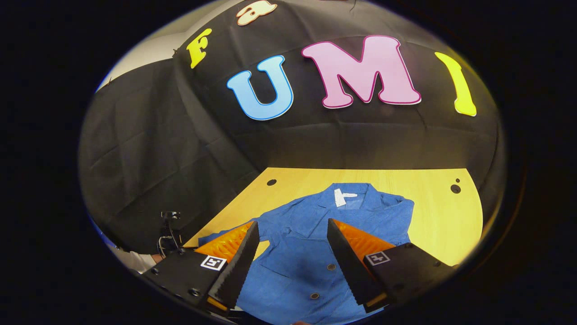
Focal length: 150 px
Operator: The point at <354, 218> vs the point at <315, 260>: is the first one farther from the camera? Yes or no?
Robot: yes
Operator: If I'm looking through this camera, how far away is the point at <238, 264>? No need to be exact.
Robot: about 7 centimetres
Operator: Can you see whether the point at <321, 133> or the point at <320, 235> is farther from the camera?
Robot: the point at <321, 133>
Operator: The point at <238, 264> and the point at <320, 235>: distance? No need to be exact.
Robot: about 36 centimetres
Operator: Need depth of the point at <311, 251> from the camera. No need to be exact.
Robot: about 33 centimetres
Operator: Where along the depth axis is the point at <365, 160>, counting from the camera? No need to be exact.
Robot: about 56 centimetres
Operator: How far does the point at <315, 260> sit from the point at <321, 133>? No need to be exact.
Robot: about 53 centimetres
